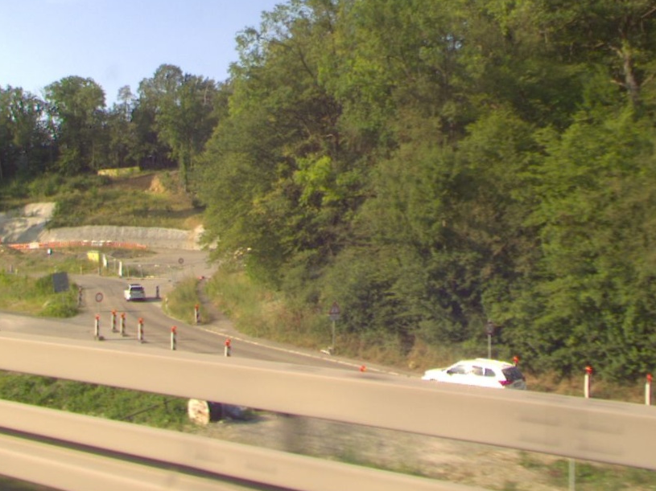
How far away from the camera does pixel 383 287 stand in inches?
1789

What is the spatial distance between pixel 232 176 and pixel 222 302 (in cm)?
1049

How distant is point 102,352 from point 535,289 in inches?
967

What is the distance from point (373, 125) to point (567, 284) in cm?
1890

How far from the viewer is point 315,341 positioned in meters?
48.0

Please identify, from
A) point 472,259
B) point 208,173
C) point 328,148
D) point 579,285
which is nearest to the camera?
point 579,285

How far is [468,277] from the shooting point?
40403 millimetres

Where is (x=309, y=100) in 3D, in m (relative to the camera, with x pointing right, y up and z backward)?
(-1.35, 10.08, -56.60)

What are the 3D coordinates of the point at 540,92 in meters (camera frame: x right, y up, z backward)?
(12.13, 8.44, -45.52)

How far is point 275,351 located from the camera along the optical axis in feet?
154

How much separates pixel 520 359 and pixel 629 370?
513 centimetres

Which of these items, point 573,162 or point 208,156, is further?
point 208,156

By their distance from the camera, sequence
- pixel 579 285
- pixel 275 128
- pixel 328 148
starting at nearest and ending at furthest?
pixel 579 285 < pixel 328 148 < pixel 275 128

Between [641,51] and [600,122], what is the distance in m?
13.0

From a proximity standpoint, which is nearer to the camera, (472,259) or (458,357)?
(472,259)

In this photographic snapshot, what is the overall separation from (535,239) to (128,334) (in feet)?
89.5

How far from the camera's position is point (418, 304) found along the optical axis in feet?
133

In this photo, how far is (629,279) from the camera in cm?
3443

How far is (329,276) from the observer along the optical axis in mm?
46718

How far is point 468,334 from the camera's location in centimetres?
4029

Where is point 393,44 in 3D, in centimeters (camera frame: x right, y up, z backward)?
(419, 1258, -5094)

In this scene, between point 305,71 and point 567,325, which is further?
point 305,71

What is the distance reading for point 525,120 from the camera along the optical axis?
48.6 m
